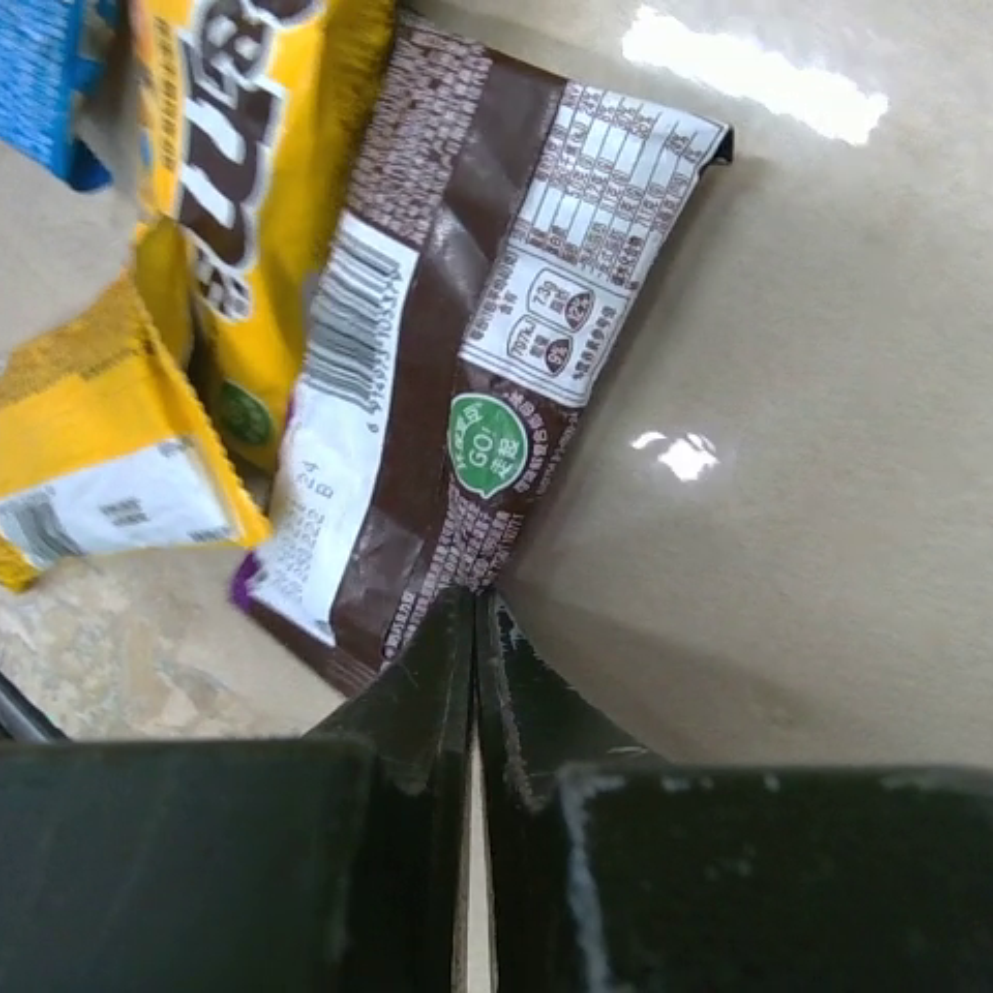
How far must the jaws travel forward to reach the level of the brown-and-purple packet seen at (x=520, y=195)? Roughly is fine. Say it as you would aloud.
One inch
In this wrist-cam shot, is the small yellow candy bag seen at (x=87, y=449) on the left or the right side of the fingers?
Left
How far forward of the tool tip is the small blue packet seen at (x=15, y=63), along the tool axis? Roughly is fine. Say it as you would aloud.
Four inches
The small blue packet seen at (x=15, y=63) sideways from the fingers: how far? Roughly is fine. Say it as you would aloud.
Four inches left
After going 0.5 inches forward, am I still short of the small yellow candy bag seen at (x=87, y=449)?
Yep
